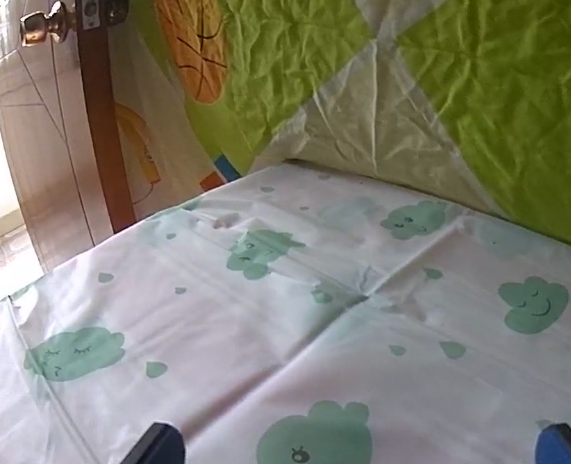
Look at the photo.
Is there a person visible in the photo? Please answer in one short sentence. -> No, there is no person visible in the photo.
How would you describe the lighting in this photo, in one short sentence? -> The scene is lit by soft, moderate light, with a brighter area at the left edge.
the spot at pixel (408, 444) vs the brass knob at pixel (45, 27), which is further away
Reply in plain English. -> The brass knob at pixel (45, 27).
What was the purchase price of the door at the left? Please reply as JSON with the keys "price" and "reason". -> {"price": null, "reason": "The purchase price of the door cannot be determined from a photo."}
i need the depth for the spot at pixel (187, 87)
Reply in plain English. -> Close to 48.8 cm.
